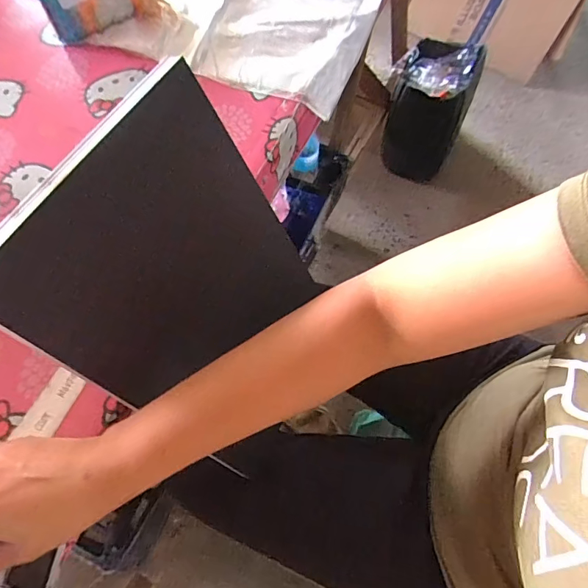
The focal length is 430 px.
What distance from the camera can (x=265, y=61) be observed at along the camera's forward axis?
555 millimetres

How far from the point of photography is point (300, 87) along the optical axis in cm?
53.9

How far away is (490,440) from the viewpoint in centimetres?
37.7

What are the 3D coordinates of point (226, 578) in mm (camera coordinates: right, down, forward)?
(-159, 673, 1020)

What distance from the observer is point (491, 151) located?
1.568 metres

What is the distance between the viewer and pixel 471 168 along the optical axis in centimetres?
154.3

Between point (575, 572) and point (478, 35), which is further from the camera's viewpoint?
point (478, 35)

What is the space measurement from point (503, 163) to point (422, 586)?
1.507 metres

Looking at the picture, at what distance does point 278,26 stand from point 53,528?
609 millimetres

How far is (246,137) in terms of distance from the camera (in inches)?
19.88

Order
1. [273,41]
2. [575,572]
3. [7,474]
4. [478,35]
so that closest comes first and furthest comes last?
1. [575,572]
2. [7,474]
3. [273,41]
4. [478,35]

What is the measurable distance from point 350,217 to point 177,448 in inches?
48.46

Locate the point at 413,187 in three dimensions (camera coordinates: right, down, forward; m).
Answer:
(0.430, -0.385, 1.551)

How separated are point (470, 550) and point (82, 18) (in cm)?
73.6

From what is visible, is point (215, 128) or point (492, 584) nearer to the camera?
point (492, 584)

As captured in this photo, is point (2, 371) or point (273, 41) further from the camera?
point (273, 41)

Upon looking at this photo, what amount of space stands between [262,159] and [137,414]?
0.313 m

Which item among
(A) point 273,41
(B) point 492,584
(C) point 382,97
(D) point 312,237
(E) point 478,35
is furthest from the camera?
(E) point 478,35

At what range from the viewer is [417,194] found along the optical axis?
60.00 inches

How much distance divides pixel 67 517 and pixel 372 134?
1.333 metres

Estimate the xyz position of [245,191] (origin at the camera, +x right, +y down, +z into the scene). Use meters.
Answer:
(-0.053, -0.112, 0.470)

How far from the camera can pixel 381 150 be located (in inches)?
56.12

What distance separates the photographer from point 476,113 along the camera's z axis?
1588 millimetres
